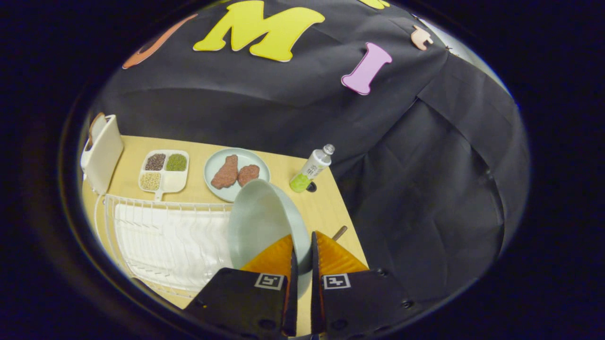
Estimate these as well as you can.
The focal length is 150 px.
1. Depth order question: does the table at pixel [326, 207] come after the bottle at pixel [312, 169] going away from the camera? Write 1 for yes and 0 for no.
1
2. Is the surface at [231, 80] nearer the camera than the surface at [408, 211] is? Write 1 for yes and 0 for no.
1
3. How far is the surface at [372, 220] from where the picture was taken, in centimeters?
86 cm.
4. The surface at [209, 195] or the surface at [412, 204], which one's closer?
The surface at [209, 195].
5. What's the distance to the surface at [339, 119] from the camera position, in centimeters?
63 cm.
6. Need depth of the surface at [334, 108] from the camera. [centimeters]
57 cm.
